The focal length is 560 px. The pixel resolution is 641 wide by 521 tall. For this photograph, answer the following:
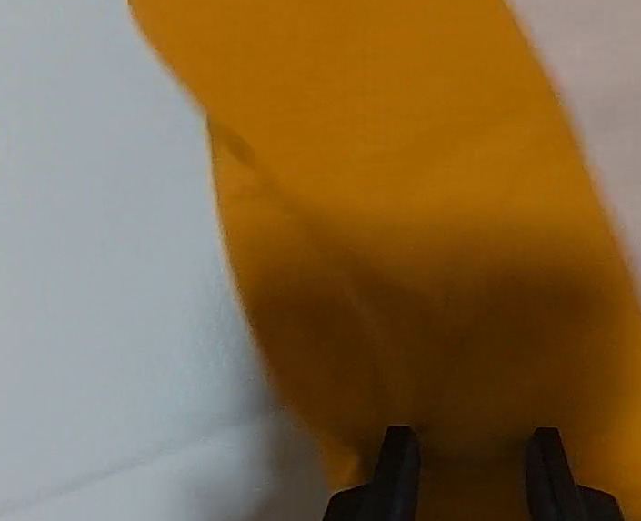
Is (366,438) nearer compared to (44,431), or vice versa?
(366,438)

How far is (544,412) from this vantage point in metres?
0.114

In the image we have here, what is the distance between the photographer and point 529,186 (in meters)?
0.121

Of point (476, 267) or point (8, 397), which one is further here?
point (8, 397)

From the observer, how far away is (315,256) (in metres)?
0.126

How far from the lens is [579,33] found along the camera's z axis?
12.5 centimetres

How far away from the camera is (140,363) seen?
146 millimetres

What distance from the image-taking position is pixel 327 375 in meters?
0.125

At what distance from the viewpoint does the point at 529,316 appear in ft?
0.384

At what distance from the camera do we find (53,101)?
0.521ft

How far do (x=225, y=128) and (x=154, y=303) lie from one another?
49mm

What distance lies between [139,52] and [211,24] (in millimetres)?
31

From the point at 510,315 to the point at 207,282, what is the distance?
76mm

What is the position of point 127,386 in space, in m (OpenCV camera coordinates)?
(-0.054, 0.033, 0.146)

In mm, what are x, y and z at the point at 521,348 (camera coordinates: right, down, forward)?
(44, 19, 117)

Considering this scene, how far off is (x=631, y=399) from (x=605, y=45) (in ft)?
0.298

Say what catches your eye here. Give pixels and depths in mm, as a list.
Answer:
- sheet (397, 94): 126 mm
